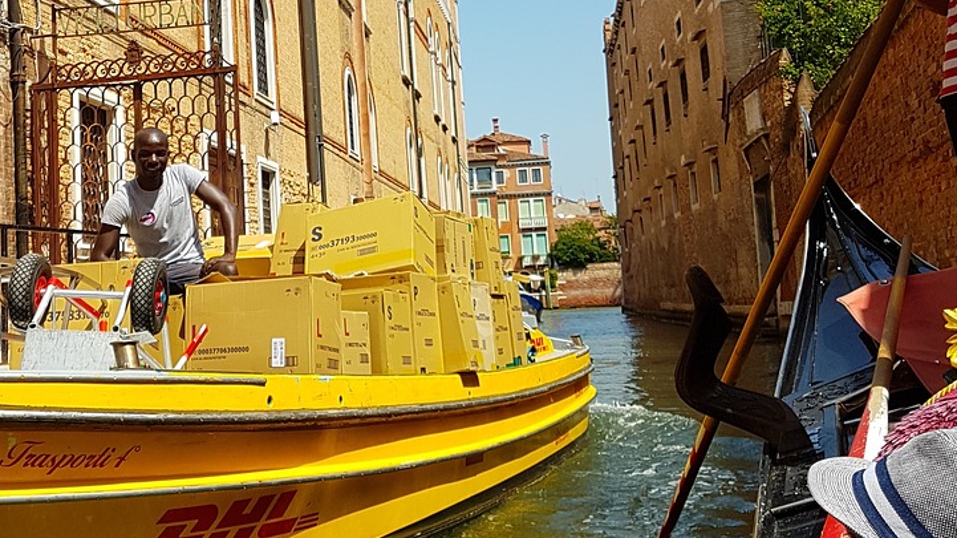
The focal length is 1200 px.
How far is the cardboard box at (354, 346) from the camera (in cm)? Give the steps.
Opposite edges: (355, 310), (357, 375)
Physical size ≈ 32.8 cm
Size in the image = √((357 - 355)² + (375 - 310)²) = 65 px
Distance = focal length · physical size / size in the image = 1200 · 32.8 / 65 = 605.5 cm
